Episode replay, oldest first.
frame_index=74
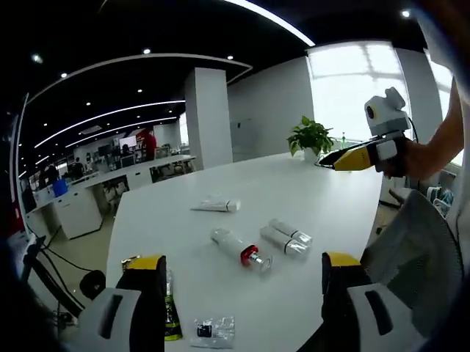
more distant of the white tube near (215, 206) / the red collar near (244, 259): white tube
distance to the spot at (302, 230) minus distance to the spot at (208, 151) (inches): -99.2
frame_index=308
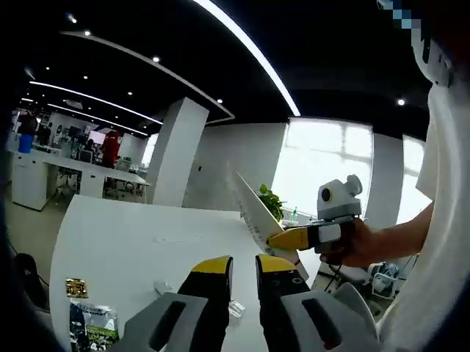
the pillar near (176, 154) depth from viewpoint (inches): 108.4
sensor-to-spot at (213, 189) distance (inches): 137.2
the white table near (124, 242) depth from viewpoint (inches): 16.9
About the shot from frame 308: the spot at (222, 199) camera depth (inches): 130.8
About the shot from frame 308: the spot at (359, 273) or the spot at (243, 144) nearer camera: spot at (359, 273)
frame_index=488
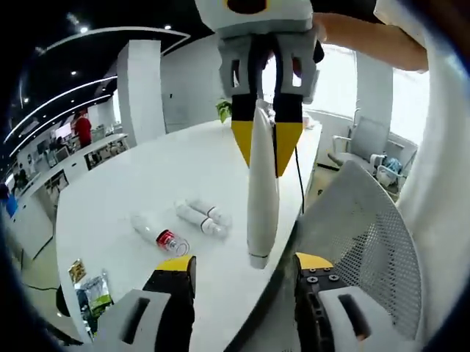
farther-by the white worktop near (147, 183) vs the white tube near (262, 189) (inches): 13.9
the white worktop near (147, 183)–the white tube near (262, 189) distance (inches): 19.6
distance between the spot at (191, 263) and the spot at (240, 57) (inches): 6.5
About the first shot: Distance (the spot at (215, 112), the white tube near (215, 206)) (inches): 107.7
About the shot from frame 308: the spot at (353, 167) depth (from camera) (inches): 84.5
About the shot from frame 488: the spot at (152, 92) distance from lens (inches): 83.1
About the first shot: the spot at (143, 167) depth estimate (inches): 86.1
